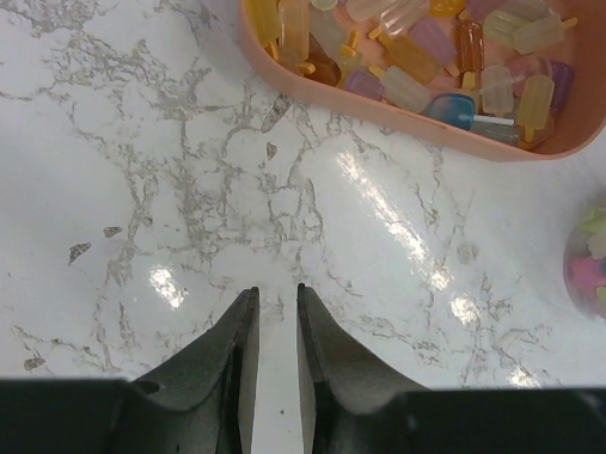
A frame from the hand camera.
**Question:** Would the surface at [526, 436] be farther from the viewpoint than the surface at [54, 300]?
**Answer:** No

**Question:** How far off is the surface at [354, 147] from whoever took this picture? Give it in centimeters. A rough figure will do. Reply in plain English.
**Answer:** Measured from the camera, the surface at [354, 147] is 26 cm away.

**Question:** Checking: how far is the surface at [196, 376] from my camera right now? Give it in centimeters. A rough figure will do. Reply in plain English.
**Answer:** The distance from the camera to the surface at [196, 376] is 8 cm.

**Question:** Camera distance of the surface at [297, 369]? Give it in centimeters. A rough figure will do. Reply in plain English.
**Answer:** The surface at [297, 369] lies at roughly 26 cm from the camera.

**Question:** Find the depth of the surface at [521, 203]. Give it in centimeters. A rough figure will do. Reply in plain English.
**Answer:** From the lens, the surface at [521, 203] is about 28 cm away.

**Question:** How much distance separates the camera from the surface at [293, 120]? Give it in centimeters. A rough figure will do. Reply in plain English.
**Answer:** The distance from the camera to the surface at [293, 120] is 25 cm.

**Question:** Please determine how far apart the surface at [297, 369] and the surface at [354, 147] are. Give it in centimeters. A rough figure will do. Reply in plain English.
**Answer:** Between the surface at [297, 369] and the surface at [354, 147], the distance is 13 cm.

